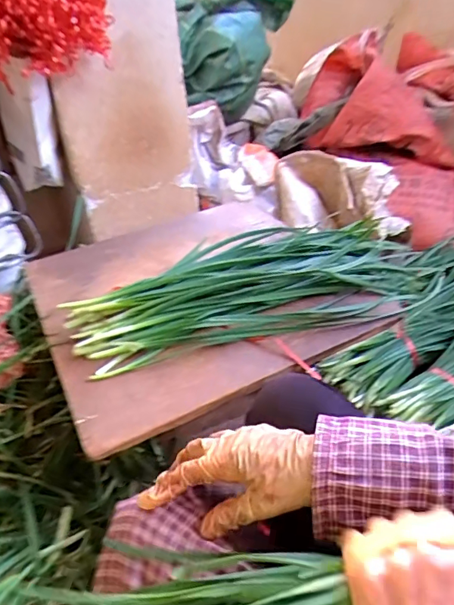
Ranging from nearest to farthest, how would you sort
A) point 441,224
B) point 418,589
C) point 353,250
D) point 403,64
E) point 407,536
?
point 418,589, point 407,536, point 353,250, point 441,224, point 403,64

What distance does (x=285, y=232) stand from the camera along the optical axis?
708mm

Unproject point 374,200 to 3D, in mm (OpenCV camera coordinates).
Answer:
(306, -211, 960)

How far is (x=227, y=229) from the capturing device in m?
0.816

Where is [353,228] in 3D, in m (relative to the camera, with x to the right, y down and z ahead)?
(0.191, -0.112, 0.703)

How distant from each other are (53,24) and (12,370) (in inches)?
19.68

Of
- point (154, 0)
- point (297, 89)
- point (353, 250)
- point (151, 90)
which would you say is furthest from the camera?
point (297, 89)

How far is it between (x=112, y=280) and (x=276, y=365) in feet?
0.989

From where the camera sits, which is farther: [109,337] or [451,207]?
[451,207]

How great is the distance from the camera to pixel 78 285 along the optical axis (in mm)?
697

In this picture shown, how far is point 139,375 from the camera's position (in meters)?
0.531

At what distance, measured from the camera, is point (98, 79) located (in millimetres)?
823

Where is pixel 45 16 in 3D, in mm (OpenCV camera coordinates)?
(-257, -405, 659)

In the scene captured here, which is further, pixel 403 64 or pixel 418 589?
pixel 403 64

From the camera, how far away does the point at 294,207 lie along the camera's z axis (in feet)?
3.358

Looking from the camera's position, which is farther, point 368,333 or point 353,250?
point 353,250

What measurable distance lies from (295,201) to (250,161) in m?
0.281

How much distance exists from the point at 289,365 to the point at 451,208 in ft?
3.064

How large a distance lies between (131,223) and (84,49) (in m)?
0.343

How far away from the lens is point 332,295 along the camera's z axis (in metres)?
0.620

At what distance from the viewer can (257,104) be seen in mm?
1539

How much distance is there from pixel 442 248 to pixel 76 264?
0.701 metres

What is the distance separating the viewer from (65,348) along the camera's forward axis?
57.8cm
